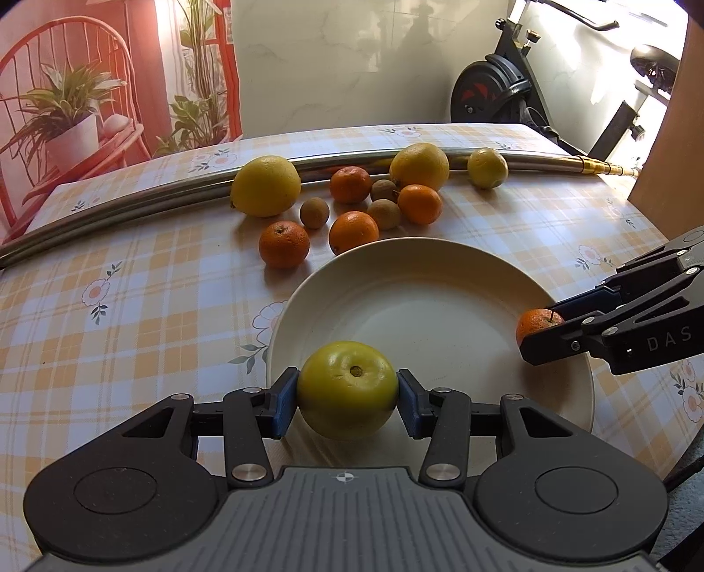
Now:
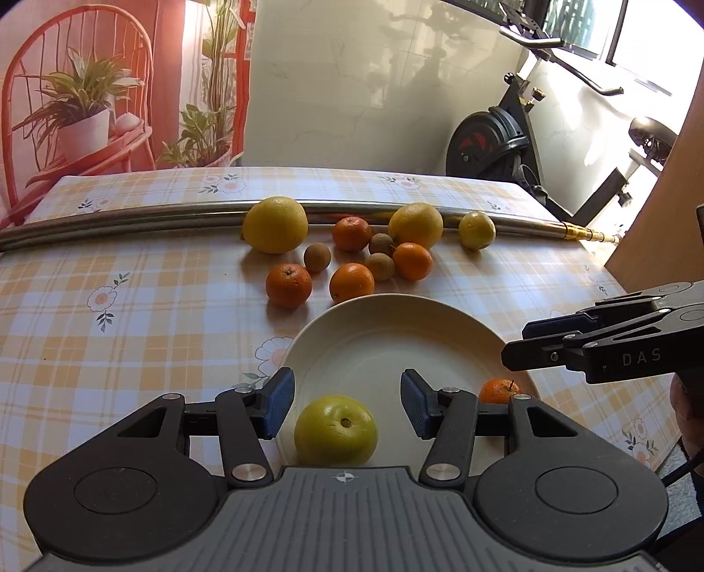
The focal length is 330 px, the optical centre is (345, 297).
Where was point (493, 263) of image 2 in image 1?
[510, 201]
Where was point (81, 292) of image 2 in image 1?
[76, 290]
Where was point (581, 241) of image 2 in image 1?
[600, 175]
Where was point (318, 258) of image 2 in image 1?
[315, 213]
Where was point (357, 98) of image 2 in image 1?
[350, 64]
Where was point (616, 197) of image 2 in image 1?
[629, 131]
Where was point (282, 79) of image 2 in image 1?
[269, 57]
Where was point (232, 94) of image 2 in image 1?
[221, 79]
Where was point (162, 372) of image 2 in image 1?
[156, 356]
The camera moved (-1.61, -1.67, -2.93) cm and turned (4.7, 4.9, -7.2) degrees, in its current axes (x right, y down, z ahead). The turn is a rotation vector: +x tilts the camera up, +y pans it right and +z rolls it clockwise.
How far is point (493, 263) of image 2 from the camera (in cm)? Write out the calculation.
Match in image 1: (510, 201)
Lens distortion: too large to triangulate
Depth by eye ≈ 38.4 cm
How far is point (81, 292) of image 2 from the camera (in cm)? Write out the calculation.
Match in image 1: (76, 290)
Lens distortion: too large to triangulate
Depth by eye ≈ 23.8 cm
